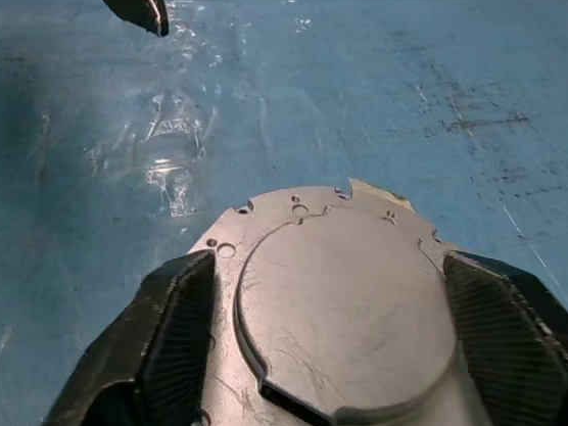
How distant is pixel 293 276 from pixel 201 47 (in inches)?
8.47

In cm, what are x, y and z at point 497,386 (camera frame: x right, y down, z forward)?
(4.1, 3.4, 7.7)

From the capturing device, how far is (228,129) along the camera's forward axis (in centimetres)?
21.6

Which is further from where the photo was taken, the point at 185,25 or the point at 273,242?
the point at 185,25

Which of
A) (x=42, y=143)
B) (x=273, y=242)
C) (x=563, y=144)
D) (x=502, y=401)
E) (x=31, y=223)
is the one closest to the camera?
(x=502, y=401)

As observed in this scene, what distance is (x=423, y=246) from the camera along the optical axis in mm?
113

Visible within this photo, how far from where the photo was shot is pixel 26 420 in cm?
12.0

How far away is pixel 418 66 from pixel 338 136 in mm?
104

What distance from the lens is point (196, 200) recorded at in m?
0.18

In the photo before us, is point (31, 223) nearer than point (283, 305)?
No

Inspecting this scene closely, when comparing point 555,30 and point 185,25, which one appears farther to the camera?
point 555,30

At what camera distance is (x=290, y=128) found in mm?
221

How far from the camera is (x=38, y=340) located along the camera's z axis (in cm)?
13.6

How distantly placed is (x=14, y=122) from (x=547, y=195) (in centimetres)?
27.2

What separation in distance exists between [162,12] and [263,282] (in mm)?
79

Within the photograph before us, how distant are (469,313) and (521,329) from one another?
0.02 metres

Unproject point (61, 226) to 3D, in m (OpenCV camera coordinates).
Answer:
(-0.092, 0.006, 0.167)

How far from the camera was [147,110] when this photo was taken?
0.721ft

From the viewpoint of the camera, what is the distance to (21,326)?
5.45 inches

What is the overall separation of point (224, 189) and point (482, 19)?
0.943 feet

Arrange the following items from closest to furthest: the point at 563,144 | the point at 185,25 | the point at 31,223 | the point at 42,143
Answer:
the point at 31,223, the point at 42,143, the point at 563,144, the point at 185,25

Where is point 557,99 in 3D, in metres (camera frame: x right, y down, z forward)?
(0.180, -0.075, 0.268)

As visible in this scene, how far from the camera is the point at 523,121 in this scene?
0.25 m
